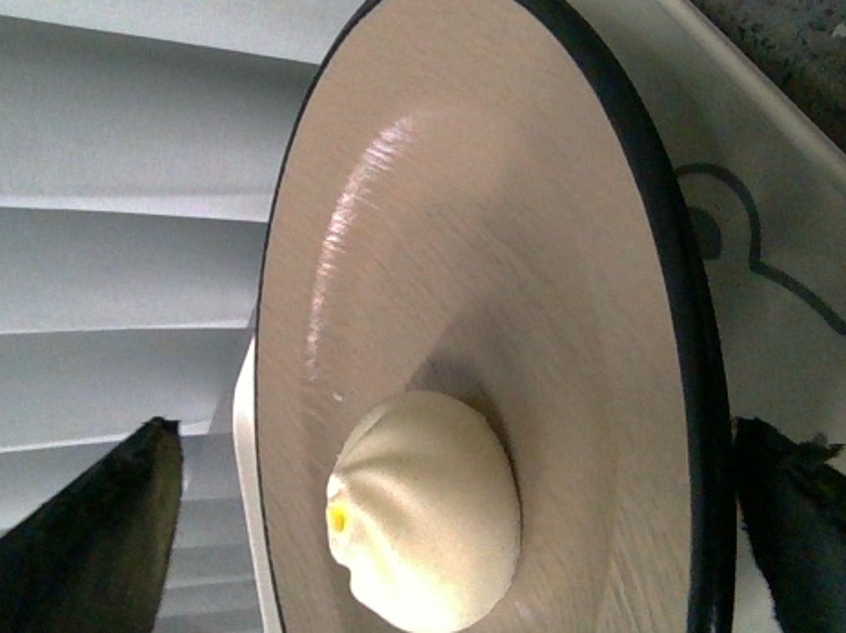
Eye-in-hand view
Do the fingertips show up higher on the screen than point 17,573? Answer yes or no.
Yes
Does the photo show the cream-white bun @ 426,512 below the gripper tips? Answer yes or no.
Yes
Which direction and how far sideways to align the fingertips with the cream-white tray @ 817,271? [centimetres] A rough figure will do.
Right by 7cm
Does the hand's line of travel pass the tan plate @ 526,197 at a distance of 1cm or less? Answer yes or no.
No
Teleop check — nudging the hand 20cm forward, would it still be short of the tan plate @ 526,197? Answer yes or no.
No
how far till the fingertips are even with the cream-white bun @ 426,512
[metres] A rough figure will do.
Around 0.04m
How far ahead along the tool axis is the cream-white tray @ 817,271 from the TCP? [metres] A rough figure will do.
Around 0.03m
